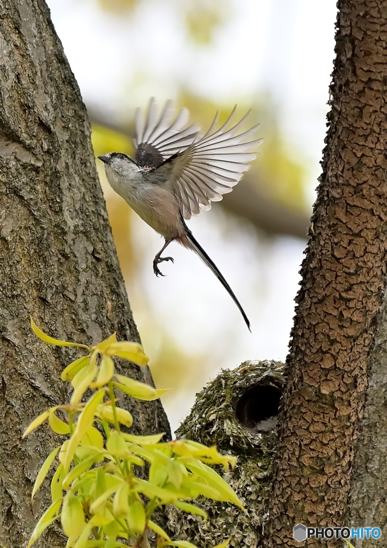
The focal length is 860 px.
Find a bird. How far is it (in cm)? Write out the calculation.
Position in the image: (180, 175)
Edges: (172, 100), (249, 329)
Size in the image = √((249 - 172)² + (329 - 100)²) = 242 px
Actual size ≈ 14.3 cm
Depth = focal length × actual size / size in the image = 860 × 14.3 / 242 = 50.8 cm
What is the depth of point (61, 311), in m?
0.379
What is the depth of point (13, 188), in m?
0.374
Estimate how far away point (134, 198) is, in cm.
51.7
